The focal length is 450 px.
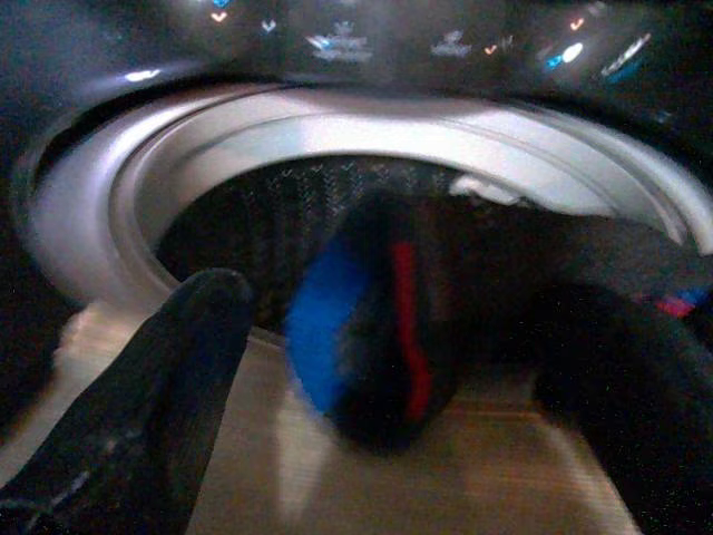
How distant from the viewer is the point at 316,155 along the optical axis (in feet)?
1.65

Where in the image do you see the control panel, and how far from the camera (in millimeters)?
(446,44), 339 millimeters

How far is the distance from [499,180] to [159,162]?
34.0 cm

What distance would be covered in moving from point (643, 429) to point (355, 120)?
1.414ft

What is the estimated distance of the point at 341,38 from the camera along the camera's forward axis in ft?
1.12

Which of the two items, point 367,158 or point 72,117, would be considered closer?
point 72,117

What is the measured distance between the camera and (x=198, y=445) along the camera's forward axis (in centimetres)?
7.2

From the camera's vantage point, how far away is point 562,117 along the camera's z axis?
0.40 meters

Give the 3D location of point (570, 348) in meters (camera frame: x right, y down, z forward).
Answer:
(0.041, 0.016, 0.086)

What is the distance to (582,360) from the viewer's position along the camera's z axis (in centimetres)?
8.3

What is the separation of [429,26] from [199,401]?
33.0 centimetres

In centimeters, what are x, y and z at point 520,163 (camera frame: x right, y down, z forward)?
(16.9, -10.1, 46.0)

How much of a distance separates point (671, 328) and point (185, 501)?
0.08 metres

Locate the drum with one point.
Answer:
[367,122]

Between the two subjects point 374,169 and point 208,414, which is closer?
point 208,414

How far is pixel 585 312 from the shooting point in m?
0.08

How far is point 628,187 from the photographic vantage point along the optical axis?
1.352ft

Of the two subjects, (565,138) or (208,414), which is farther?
(565,138)

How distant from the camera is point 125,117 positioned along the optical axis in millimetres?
373
